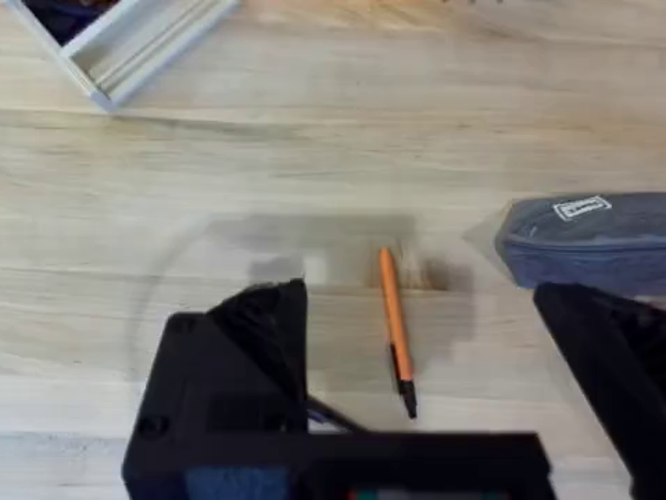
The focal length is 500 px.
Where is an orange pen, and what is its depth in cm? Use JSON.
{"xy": [400, 353], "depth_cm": 43.0}
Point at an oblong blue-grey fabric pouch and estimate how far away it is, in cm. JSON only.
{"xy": [632, 243], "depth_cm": 34.8}
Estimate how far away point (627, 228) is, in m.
0.36
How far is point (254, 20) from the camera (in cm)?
44.6
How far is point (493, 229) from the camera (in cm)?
44.3
